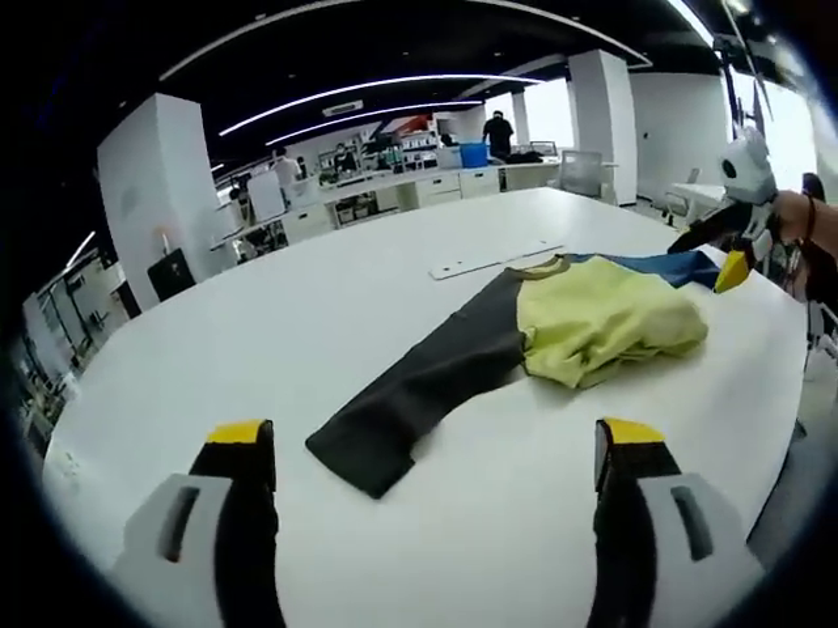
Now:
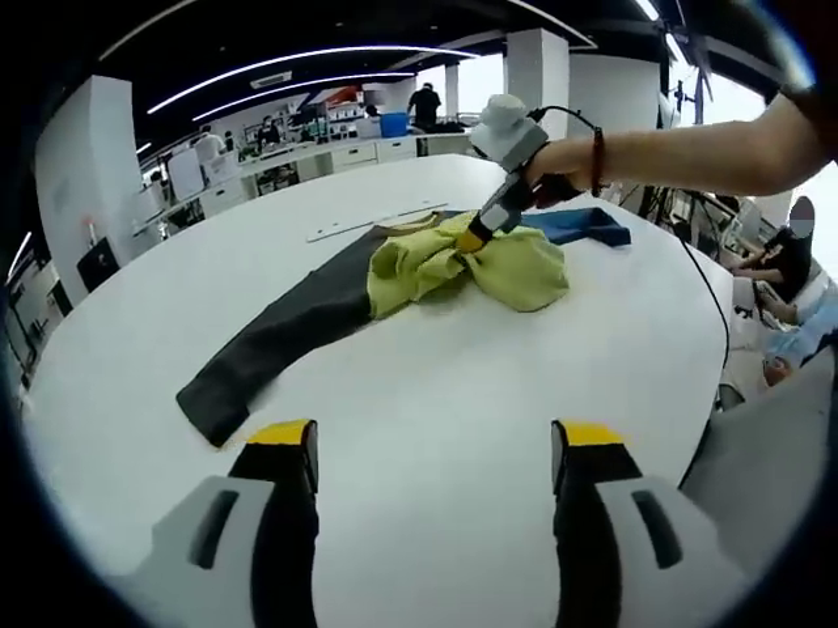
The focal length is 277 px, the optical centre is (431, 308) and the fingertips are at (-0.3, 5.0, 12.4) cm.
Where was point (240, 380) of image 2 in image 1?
[402, 428]
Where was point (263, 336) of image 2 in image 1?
[420, 383]
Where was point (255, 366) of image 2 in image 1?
[415, 414]
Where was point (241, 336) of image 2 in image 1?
[394, 382]
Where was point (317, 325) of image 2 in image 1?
[474, 373]
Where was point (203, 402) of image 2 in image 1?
[353, 450]
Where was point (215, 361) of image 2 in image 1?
[362, 406]
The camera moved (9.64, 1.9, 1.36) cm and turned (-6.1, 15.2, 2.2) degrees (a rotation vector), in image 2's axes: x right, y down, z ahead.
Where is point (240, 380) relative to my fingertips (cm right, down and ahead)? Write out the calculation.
In image 1: (402, 428)
Lens distortion: too large to triangulate
Depth ≈ 21.1 cm
Right of the camera ≈ -18.2 cm
Down from the camera ≈ 6.9 cm
Offset = (right, down, depth) - fingertips = (-18.2, 6.9, 21.1) - (-0.3, 5.0, 12.4) = (-17.9, 1.9, 8.7) cm
Between the fingers? no
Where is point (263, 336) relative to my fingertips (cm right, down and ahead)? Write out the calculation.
In image 1: (420, 383)
Lens distortion: too large to triangulate
Depth ≈ 23.5 cm
Right of the camera ≈ -16.4 cm
Down from the camera ≈ 2.8 cm
Offset = (right, down, depth) - fingertips = (-16.4, 2.8, 23.5) - (-0.3, 5.0, 12.4) = (-16.1, -2.2, 11.1) cm
Between the fingers? no
